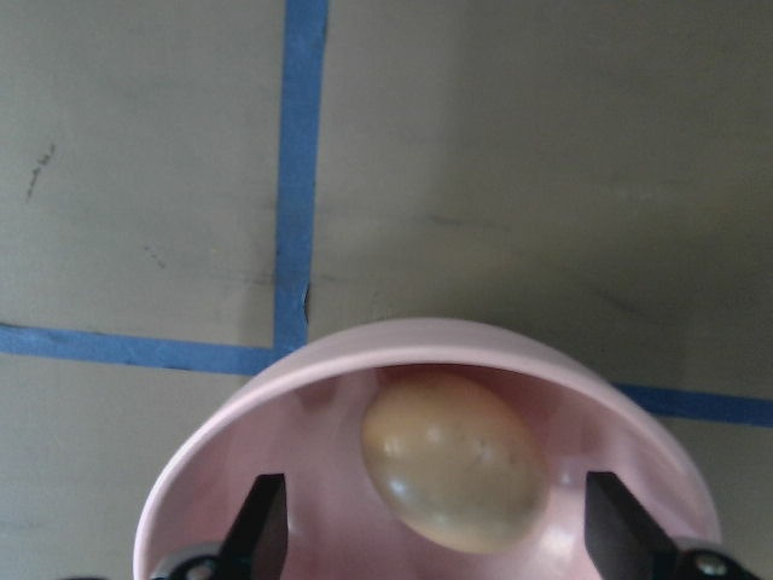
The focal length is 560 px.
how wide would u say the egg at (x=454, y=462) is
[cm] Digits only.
5.6
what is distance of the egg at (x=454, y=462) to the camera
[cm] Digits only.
14.7
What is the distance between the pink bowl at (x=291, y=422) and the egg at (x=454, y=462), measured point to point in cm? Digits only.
4.7
